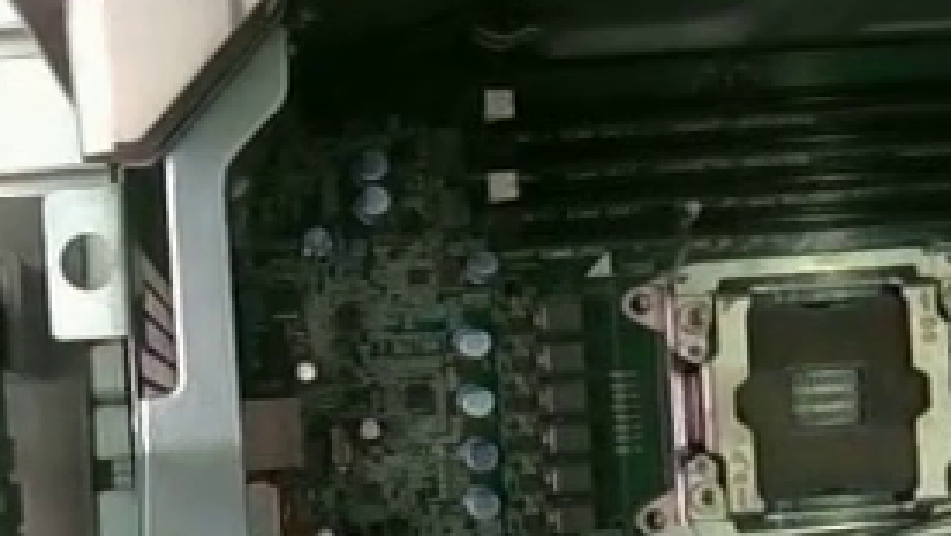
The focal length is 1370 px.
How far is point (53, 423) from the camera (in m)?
0.36
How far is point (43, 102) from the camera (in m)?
0.37
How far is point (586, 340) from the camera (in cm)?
35.1
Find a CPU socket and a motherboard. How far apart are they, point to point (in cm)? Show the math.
CPU socket: pixel (831, 368), depth ≈ 34.9 cm
Motherboard: pixel (807, 482), depth ≈ 35.0 cm
Difference in the image plane ≈ 3.0 cm
Depth difference = 35.0 − 34.9 = 0.1 cm
Straight-line distance = √(difference in the image plane² + depth difference²) = √(3.0² + 0.1²) = 3.0 cm
